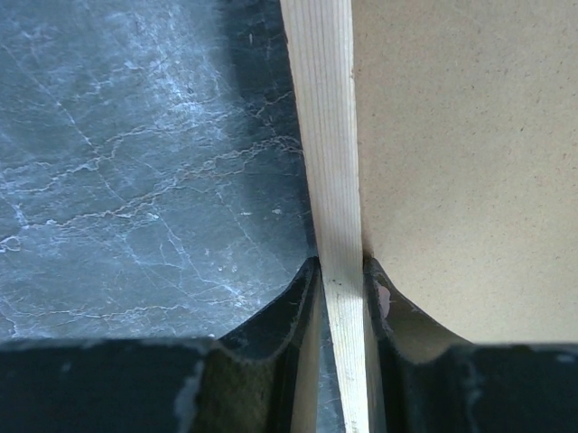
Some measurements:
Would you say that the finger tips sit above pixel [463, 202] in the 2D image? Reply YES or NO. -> NO.
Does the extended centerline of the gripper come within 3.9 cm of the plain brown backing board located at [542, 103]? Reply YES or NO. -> NO.
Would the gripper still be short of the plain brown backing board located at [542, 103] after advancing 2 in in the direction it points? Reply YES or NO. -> NO.
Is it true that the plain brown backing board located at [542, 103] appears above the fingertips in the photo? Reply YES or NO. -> YES.
